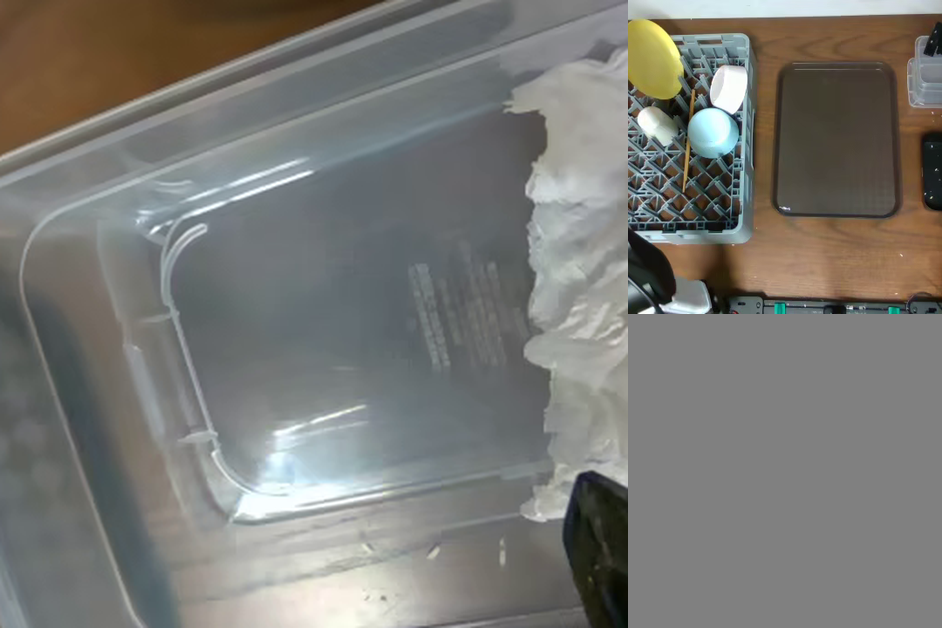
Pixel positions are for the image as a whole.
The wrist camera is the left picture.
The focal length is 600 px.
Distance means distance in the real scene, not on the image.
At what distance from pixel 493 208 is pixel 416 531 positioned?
4.56 inches

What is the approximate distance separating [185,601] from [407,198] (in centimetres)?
17.5

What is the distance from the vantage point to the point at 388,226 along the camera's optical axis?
7.82 inches

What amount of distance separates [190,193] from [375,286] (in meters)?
0.071

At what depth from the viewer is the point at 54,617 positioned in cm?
23.6

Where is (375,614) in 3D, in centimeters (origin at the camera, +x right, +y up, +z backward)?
(2.3, -11.2, -22.4)

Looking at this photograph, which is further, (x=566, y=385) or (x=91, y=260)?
(x=91, y=260)

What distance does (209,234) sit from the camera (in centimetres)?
20.6

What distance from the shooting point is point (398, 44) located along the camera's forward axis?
0.345 feet

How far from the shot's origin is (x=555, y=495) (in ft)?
0.552

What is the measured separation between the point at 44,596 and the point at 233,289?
0.152 metres

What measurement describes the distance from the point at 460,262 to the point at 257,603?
149 mm

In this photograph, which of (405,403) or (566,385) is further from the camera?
(405,403)

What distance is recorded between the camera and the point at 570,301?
0.559 ft

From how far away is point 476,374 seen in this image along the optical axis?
0.204 metres

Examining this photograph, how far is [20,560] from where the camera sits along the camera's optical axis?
0.232 metres

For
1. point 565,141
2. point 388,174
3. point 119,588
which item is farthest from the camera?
point 119,588

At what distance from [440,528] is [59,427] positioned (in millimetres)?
147

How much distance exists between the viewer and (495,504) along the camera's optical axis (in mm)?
211

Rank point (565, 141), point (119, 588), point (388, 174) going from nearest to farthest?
point (565, 141) → point (388, 174) → point (119, 588)

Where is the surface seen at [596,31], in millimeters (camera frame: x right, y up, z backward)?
(70, 70, -153)

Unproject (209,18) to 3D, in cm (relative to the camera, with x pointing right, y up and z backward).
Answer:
(-3.6, 10.0, -19.8)
